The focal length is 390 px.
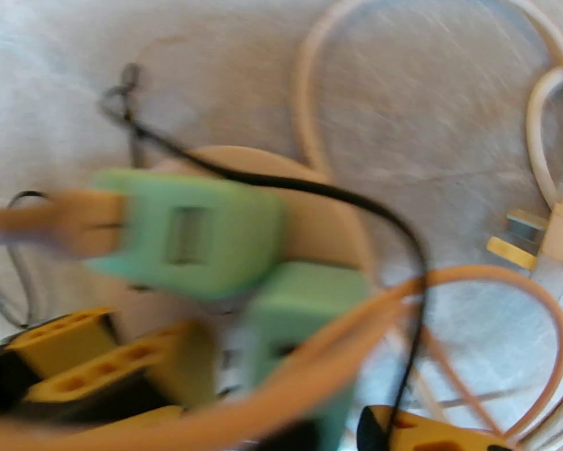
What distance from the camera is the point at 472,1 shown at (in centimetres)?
13.9

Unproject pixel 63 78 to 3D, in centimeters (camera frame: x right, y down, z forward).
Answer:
(-12.2, -8.3, 17.9)

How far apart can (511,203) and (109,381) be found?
158mm

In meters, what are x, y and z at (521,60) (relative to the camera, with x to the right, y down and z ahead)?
(0.109, -0.073, 0.135)

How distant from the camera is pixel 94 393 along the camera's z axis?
83 millimetres

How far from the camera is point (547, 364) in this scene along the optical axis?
135mm

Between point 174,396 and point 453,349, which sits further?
point 453,349

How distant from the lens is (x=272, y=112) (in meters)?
0.157

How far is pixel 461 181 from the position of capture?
14.3 cm

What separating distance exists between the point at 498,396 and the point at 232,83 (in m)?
0.184

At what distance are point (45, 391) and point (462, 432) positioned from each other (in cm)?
10.7

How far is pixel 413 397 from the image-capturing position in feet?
0.482

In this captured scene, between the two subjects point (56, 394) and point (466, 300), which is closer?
point (56, 394)

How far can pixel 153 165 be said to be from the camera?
0.548ft

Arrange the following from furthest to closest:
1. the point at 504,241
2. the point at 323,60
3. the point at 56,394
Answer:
the point at 323,60 → the point at 504,241 → the point at 56,394

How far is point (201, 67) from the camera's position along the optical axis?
163 millimetres

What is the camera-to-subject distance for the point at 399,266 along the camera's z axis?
0.487ft

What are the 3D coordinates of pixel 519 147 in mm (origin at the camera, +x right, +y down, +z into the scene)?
(101, -33, 137)

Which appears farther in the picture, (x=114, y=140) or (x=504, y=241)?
(x=114, y=140)

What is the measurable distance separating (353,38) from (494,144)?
7.5cm

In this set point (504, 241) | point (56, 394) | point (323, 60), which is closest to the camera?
point (56, 394)

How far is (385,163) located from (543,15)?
0.119 m
